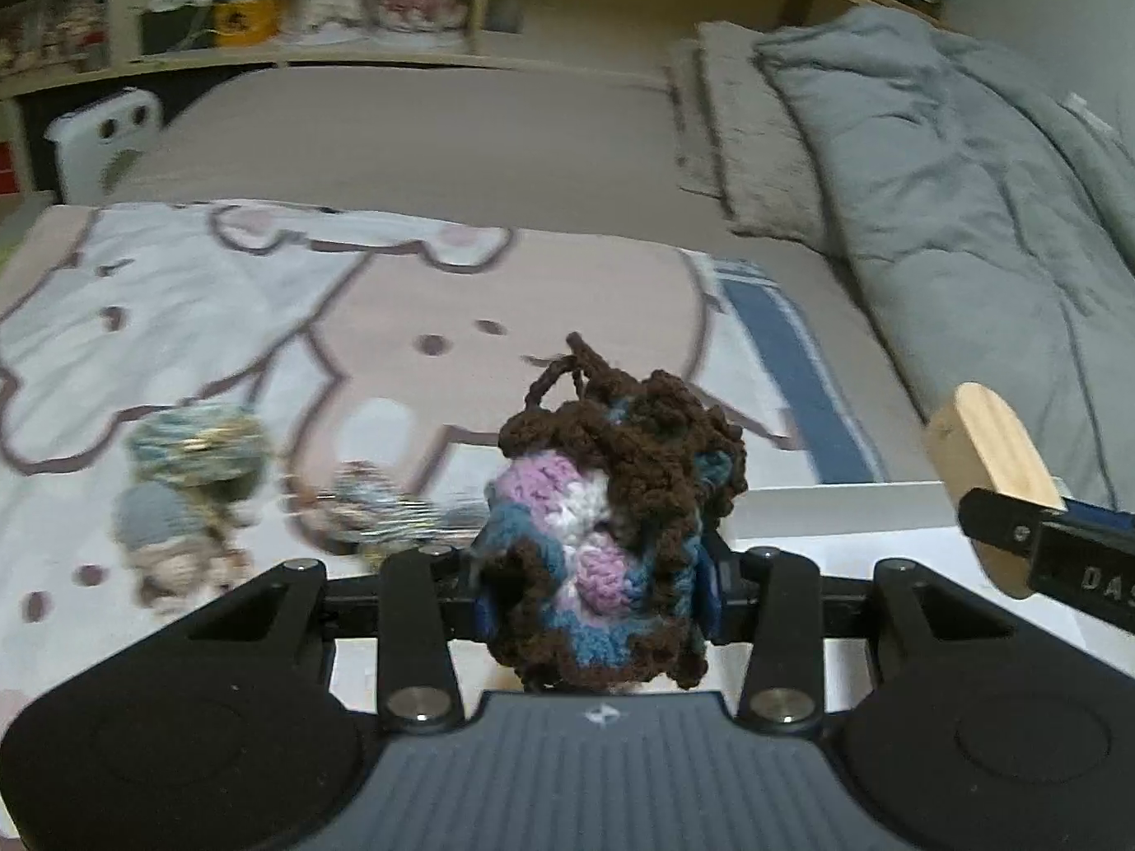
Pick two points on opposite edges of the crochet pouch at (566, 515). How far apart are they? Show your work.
Physical span ≈ 4.8 cm
Edge pixels: (488, 498), (709, 546)
Span in pixels = √((709 - 488)² + (546 - 498)²) = 226 px
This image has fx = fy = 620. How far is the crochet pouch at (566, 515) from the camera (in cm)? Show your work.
Distance from the camera = focal length × physical span / span in pixels = 620 × 4.8 / 226 = 13.2 cm
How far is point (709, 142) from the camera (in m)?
0.82
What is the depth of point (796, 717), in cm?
5.8
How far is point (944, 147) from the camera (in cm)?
62.7
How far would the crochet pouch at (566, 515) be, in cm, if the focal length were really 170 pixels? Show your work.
Distance from the camera = focal length × physical span / span in pixels = 170 × 4.8 / 226 = 3.6 cm
